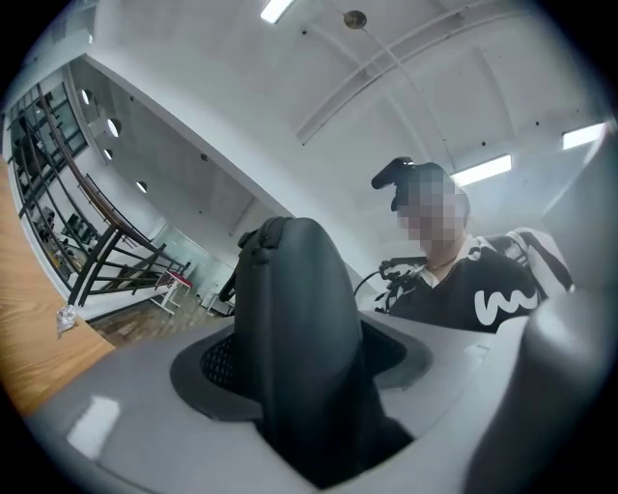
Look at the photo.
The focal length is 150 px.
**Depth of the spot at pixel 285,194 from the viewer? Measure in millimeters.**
~1733 millimeters

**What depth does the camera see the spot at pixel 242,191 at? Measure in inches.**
~148.6 inches

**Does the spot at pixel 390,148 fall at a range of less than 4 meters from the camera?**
yes

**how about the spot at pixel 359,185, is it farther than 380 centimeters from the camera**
no

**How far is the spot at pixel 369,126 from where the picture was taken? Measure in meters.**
~1.727 meters

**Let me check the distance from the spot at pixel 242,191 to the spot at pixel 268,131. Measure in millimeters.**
~2322 millimeters

